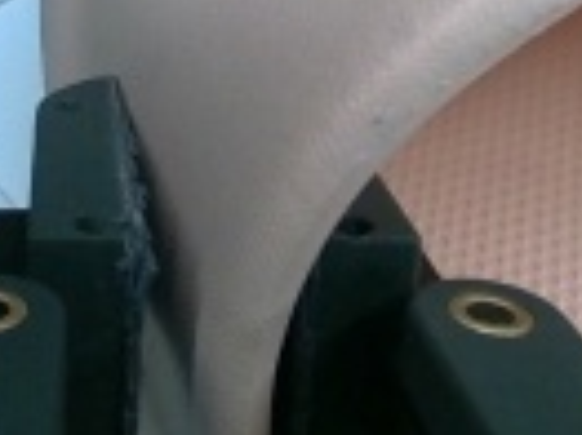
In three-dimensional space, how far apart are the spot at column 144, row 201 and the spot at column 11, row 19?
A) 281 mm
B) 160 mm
B
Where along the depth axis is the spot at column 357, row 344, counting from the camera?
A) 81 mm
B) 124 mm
A
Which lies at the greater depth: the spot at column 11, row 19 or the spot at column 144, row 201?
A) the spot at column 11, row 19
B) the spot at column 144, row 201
A
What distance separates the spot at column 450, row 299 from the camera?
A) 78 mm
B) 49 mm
A
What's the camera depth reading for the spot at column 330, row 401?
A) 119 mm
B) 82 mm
B
